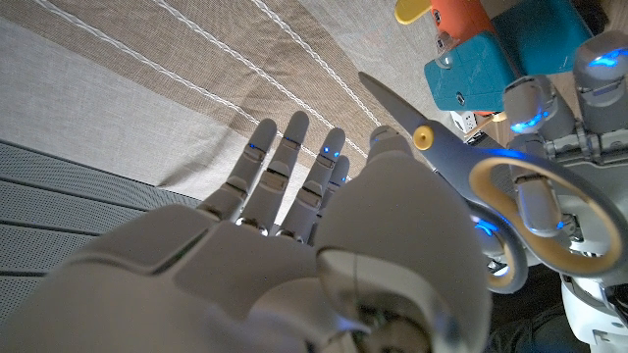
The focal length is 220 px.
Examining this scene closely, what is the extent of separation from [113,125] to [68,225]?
904mm

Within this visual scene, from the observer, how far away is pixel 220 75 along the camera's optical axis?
0.50 m

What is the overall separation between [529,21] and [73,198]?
169.6 cm

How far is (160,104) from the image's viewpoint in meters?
0.50

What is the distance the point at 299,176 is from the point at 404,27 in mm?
505

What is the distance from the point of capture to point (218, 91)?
52.1cm

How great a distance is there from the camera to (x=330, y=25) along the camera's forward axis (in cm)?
50.8

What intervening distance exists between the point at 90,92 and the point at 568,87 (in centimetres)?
91.8

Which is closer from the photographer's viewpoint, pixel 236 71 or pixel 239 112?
pixel 236 71

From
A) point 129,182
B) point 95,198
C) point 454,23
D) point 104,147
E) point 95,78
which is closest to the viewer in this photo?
point 454,23

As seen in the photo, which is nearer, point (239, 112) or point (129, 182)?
point (239, 112)

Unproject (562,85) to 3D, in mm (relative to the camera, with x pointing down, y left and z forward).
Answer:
(-168, -452, 402)

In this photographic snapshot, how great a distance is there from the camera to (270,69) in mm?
525

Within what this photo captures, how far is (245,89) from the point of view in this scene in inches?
21.14

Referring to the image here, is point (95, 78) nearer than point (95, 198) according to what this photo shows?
Yes

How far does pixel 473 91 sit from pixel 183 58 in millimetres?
546

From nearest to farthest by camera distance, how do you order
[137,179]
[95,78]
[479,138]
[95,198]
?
[95,78] → [137,179] → [479,138] → [95,198]

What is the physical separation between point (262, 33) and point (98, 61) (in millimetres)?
317

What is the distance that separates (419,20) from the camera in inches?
22.73

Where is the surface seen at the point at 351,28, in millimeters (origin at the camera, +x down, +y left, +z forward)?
(-348, -83, 529)

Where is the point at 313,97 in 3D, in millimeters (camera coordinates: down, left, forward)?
(-223, 12, 606)

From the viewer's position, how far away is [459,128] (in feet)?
3.02

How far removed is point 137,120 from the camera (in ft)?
1.66
